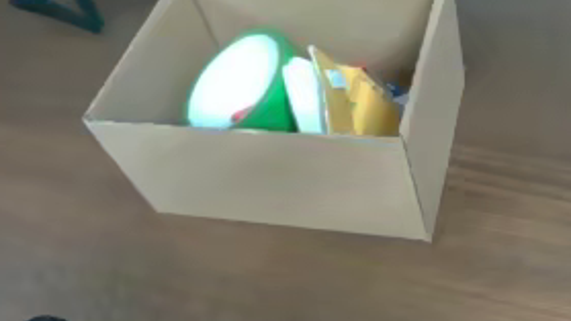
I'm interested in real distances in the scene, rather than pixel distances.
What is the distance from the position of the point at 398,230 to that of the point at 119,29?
359mm

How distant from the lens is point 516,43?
0.475 metres

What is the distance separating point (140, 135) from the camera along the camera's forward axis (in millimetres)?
398

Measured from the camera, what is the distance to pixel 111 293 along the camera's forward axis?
44.7 cm

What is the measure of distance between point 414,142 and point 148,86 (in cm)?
19.3

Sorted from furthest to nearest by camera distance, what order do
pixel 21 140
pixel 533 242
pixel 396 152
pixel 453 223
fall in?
pixel 21 140, pixel 453 223, pixel 533 242, pixel 396 152

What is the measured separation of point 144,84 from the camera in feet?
1.473

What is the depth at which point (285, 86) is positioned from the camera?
413mm

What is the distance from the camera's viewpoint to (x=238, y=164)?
1.269ft

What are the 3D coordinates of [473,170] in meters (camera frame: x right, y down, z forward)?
(0.122, 0.007, 0.418)

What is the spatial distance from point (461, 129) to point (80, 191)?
0.277 metres

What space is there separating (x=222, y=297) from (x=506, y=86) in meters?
0.237

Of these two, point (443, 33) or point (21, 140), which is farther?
point (21, 140)

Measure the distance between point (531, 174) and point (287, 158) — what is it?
0.157 m

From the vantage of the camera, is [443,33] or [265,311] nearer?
[443,33]

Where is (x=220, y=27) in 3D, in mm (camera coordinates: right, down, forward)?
(-46, -99, 500)

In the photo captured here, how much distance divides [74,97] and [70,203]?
116 millimetres

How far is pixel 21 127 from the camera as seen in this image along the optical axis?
1.903 feet

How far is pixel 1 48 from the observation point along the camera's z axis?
66.7cm

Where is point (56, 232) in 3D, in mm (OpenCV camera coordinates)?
(-155, 48, 495)

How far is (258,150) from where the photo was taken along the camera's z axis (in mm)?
366

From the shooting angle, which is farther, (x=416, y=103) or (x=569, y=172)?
(x=569, y=172)

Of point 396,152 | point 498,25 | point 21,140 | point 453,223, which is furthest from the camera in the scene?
point 21,140
